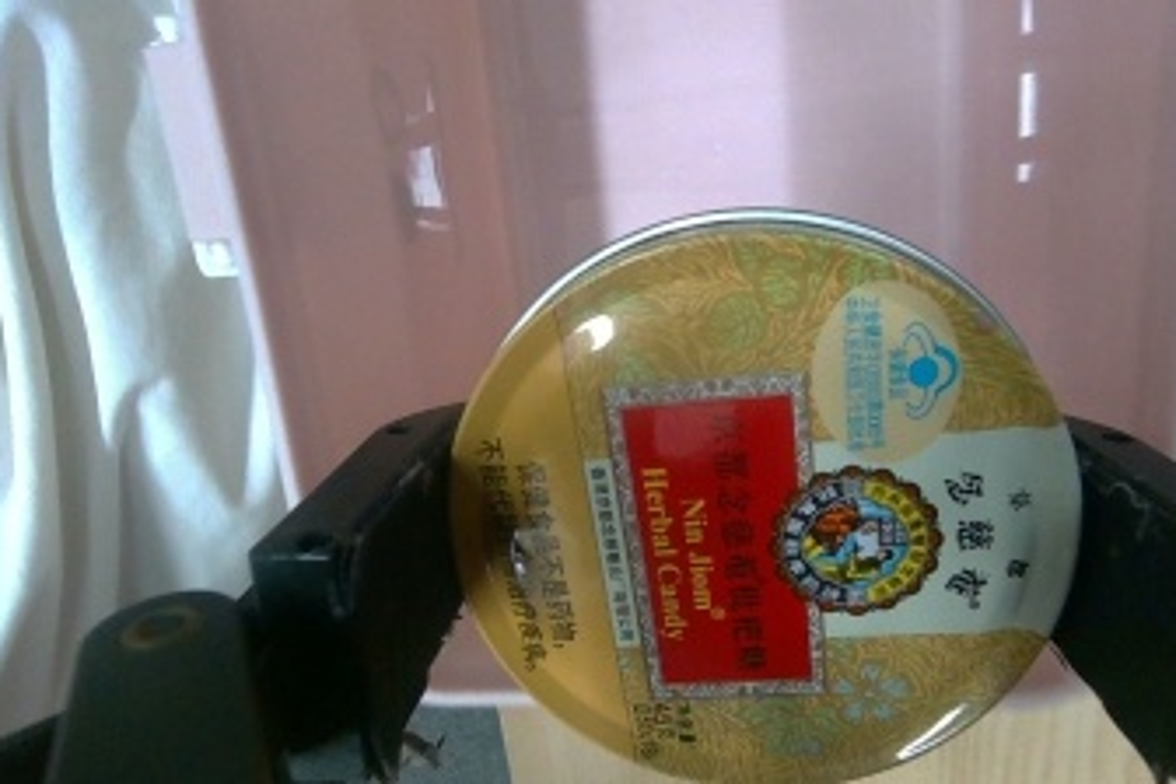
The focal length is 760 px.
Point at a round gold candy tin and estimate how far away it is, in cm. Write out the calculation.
Position in the image: (768, 484)
Opposite edges: (453, 498), (1076, 498)
Size in the image = 1076 - 453 = 623 px
Actual size ~ 6.7 cm
Depth = focal length * actual size / size in the image = 760 * 6.7 / 623 = 8.2 cm
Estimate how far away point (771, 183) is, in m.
0.237
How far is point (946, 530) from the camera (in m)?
0.080
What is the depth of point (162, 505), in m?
0.285
